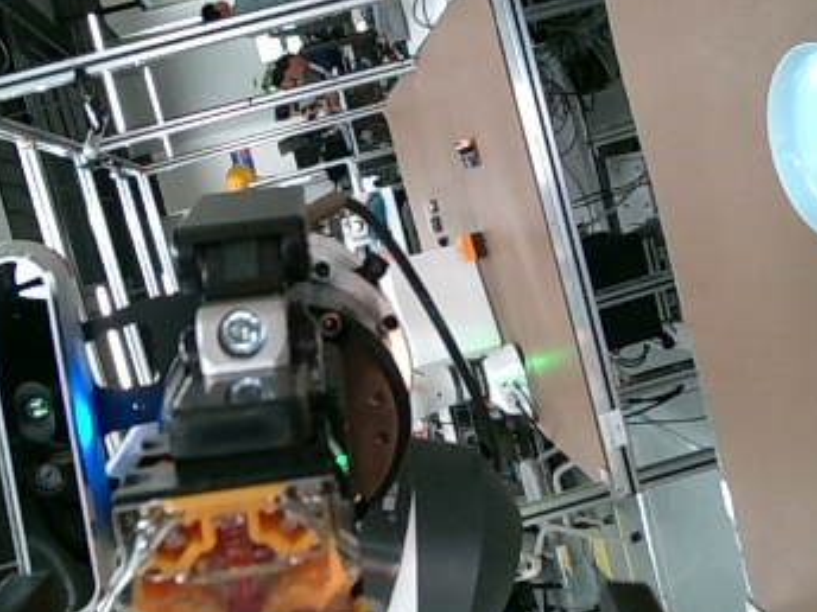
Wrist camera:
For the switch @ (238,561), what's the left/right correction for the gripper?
left by 1.5 cm
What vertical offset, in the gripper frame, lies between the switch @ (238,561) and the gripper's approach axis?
up by 1.3 cm
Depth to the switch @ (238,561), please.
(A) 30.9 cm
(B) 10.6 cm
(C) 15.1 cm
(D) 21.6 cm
C
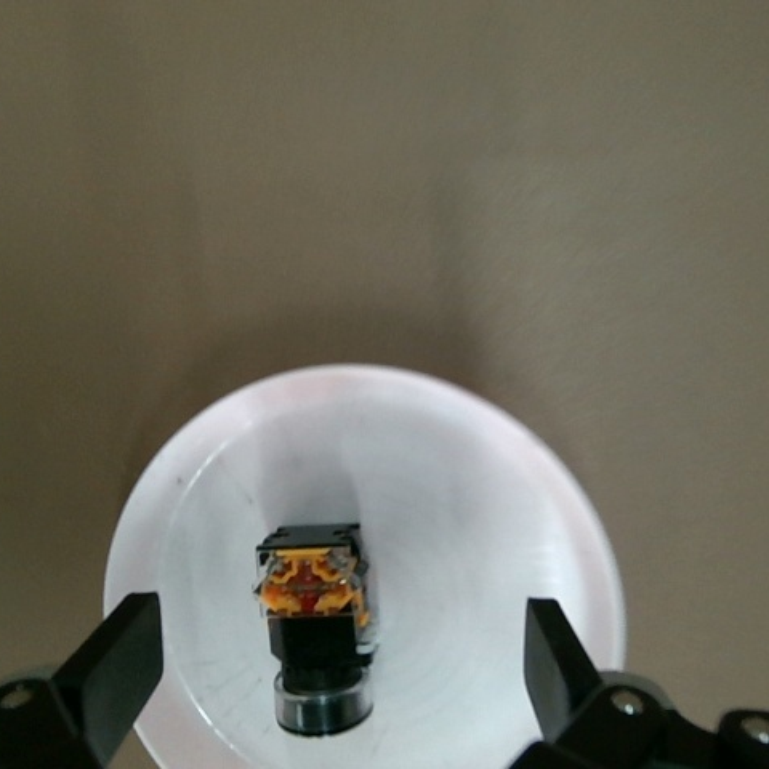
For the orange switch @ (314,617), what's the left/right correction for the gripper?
left by 1.4 cm
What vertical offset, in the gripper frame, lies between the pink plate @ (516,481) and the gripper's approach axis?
up by 1.8 cm
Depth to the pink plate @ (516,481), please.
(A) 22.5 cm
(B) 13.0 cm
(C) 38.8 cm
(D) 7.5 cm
A
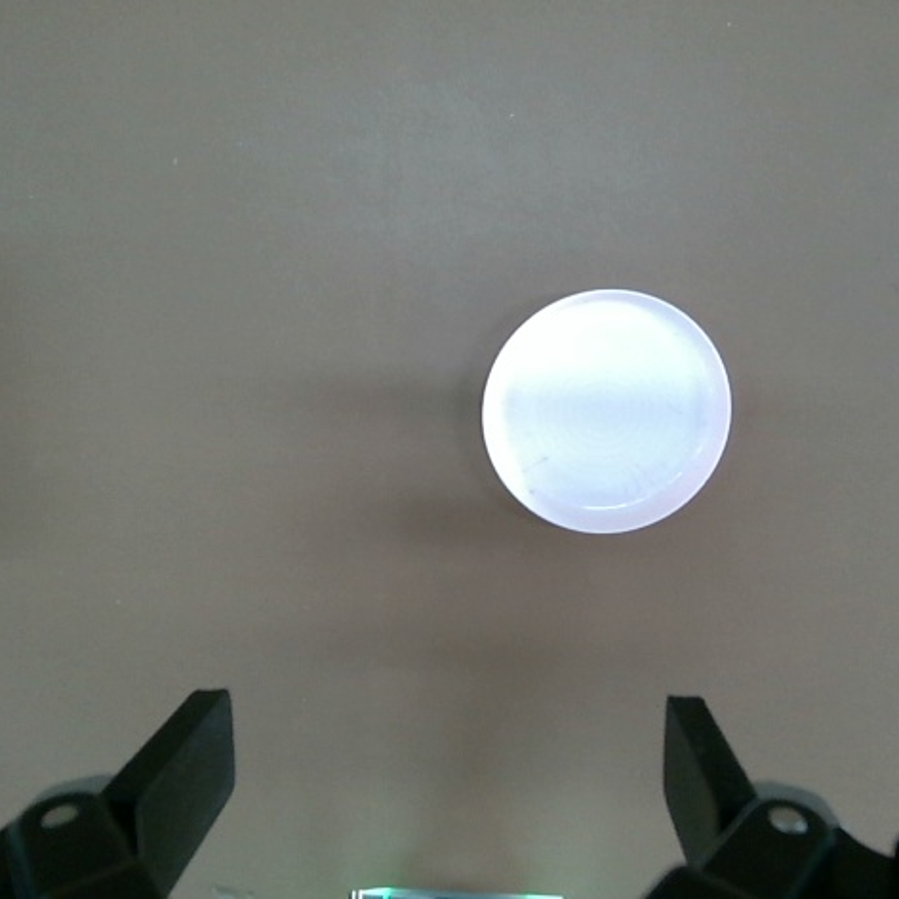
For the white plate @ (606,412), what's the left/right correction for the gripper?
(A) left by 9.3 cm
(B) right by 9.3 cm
B
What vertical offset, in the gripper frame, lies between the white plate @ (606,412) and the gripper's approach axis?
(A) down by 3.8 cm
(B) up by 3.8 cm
B
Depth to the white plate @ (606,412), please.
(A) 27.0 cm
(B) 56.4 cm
B
